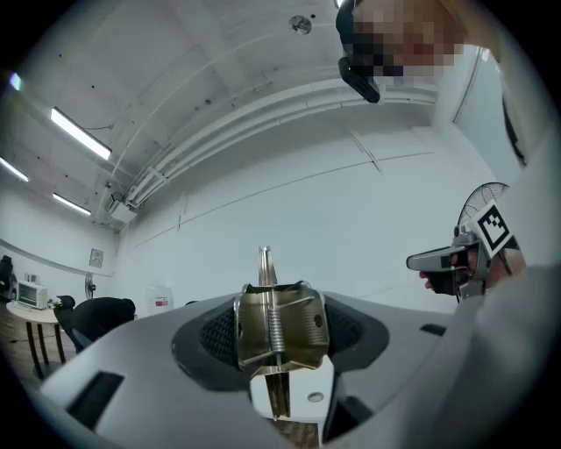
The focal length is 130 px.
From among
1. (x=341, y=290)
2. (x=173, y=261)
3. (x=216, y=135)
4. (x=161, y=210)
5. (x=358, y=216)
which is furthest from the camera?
(x=161, y=210)

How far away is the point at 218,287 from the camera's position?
3.772 ft

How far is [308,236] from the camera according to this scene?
1.025 meters

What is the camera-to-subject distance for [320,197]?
1.095m

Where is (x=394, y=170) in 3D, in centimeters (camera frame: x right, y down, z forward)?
(103.5, -49.1, 92.5)

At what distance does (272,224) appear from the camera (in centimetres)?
116.8

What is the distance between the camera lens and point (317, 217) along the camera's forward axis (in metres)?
1.050

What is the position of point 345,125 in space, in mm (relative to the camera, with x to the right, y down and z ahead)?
(790, -1196, 1280)

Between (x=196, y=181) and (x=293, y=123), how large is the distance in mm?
1742

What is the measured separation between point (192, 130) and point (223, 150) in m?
0.611

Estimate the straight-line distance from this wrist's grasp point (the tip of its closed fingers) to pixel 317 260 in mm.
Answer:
899

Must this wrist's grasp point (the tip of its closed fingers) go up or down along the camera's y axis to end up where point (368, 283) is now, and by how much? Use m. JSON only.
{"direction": "down", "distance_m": 0.350}

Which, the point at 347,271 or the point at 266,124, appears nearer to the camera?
the point at 347,271

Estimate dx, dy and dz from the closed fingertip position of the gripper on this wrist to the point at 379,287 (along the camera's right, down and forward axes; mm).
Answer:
(668, 371, 614)

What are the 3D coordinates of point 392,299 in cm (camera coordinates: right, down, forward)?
(75.4, 50.4, 66.2)

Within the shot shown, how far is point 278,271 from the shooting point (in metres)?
1.015

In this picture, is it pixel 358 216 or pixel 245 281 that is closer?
pixel 358 216

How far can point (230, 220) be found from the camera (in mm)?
1354

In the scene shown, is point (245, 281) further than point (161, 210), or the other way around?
point (161, 210)

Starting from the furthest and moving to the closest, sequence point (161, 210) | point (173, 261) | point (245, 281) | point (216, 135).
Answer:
point (161, 210) > point (173, 261) > point (216, 135) > point (245, 281)

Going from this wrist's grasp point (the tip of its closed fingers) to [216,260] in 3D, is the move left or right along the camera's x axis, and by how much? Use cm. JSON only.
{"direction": "left", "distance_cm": 65.7}

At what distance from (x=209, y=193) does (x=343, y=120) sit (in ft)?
6.542

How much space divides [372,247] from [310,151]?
1125 millimetres

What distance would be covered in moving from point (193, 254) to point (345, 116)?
2.609m

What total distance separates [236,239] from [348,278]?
102.6 cm

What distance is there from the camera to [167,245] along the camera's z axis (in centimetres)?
168.5

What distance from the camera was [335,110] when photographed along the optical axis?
1.424 metres
